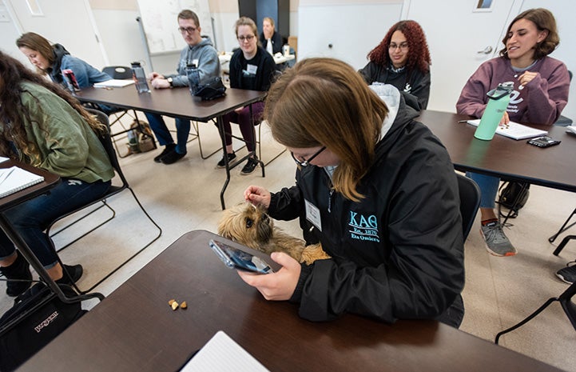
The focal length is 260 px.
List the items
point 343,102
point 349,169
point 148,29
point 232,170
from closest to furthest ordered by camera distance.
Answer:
point 343,102, point 349,169, point 232,170, point 148,29

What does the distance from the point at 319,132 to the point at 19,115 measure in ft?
5.11

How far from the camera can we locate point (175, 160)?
121 inches

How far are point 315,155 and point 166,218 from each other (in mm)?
1920

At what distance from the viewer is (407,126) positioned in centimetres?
67

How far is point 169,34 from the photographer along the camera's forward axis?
18.0 feet

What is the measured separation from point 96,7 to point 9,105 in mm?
4633

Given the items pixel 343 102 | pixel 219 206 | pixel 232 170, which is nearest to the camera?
pixel 343 102

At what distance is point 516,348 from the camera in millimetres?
1249

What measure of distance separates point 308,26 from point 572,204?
411 centimetres

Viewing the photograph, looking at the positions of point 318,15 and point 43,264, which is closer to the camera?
point 43,264

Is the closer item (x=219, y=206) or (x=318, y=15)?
(x=219, y=206)

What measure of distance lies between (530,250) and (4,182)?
9.78 ft

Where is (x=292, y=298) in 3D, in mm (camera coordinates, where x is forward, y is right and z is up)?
(562, 10, -246)

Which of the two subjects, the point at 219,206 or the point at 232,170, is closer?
the point at 219,206

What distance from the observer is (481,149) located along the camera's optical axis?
1.32 m

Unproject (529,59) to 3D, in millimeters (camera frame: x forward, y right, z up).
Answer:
(1799, 1687, 883)

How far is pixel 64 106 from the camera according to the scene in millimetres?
1355

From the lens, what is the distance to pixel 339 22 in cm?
402

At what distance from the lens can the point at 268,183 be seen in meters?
2.66

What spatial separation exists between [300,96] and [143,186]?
8.46ft

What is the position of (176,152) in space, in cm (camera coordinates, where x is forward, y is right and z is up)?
(310, -134, 40)

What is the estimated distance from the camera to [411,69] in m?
2.30
